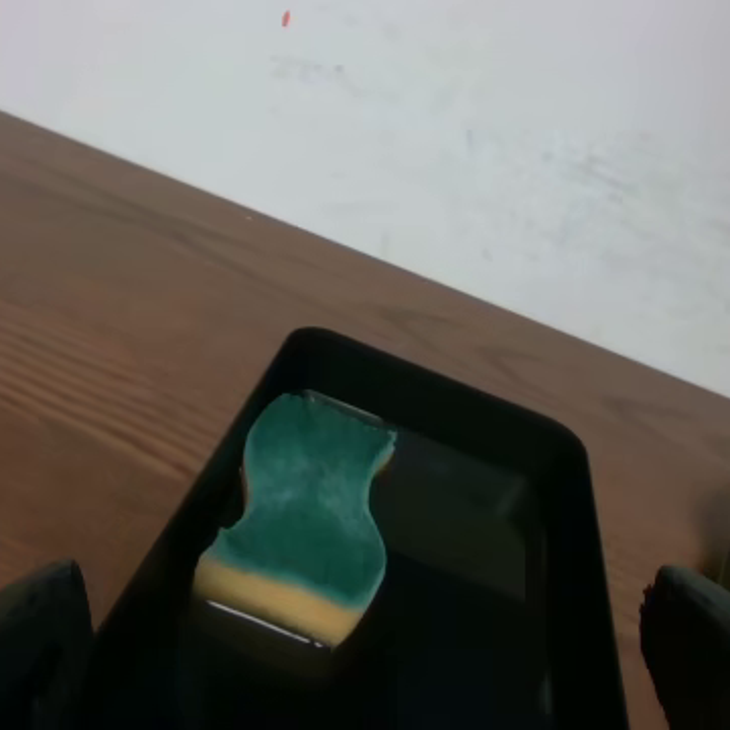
Compared with the spot now at the image centre, does the small rectangular black tray at pixel (487, 651) slip out of the picture later or earlier when the camera turns left? Answer: earlier
If the photo were rotated a quarter turn counterclockwise, would the small rectangular black tray at pixel (487, 651) end up nearer the bottom or top? Answer: top
